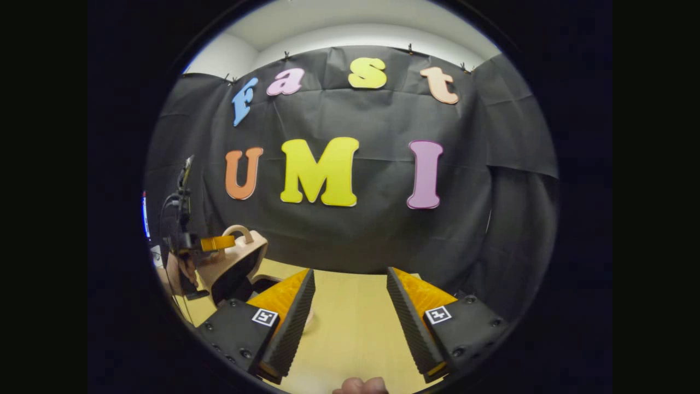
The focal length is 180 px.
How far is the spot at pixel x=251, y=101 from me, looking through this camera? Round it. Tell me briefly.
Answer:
Estimated at 79cm.
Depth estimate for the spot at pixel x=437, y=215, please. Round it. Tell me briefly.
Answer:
Approximately 76cm.
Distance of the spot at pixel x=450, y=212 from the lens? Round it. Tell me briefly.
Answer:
Roughly 75cm.
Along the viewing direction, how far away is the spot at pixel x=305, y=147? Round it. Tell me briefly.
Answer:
The spot at pixel x=305, y=147 sits about 79cm away.
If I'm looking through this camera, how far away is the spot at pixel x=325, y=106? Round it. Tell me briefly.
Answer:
73cm or so.
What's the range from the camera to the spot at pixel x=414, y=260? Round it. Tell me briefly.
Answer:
The depth is 82cm.
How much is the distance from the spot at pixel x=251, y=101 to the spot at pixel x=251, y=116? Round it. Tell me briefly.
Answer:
~14cm
